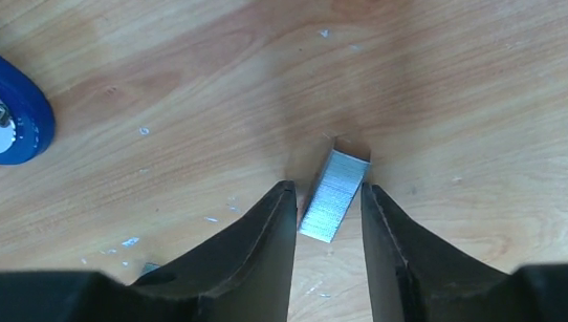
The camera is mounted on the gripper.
### camera to the spot at pixel (227, 98) distance pls
Give it in mm. Digits only.
139

### Which one's further back, the spot at pixel (555, 312) or the spot at pixel (153, 63)?
spot at pixel (153, 63)

### How far away does the spot at pixel (126, 105) sit from the point where this was shot? Give it in mm. Digits only.
148

